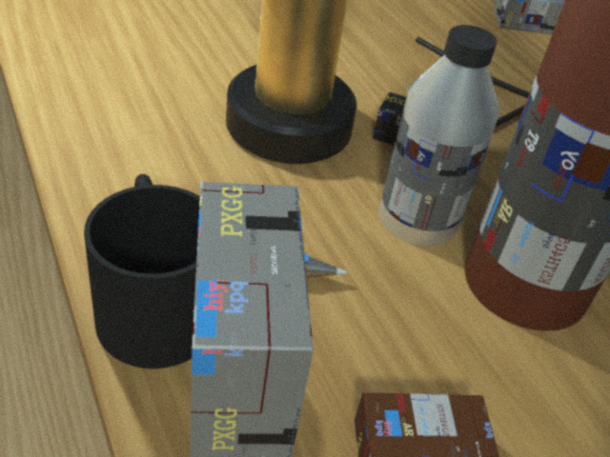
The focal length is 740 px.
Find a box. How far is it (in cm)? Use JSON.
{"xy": [249, 322], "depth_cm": 24.8}
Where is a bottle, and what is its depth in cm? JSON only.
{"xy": [441, 141], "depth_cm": 47.3}
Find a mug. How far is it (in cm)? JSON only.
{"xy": [149, 244], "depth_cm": 46.0}
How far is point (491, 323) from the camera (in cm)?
48.8
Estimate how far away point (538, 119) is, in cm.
41.3
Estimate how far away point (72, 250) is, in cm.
49.2
